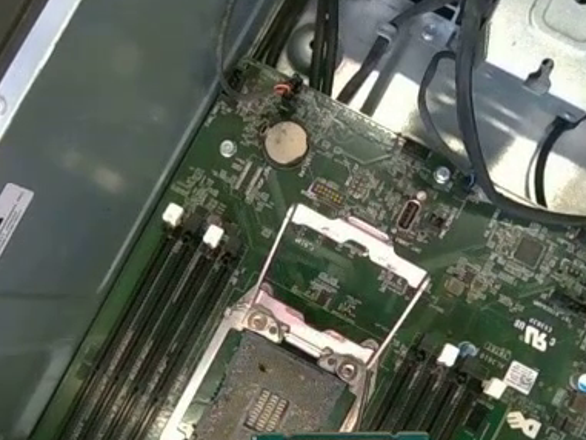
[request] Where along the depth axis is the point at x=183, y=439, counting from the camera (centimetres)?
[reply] 27.0
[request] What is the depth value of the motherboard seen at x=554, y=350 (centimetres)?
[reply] 27.2
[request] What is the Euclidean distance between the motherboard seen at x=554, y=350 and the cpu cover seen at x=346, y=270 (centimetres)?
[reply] 10.1
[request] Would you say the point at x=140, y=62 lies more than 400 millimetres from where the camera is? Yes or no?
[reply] No
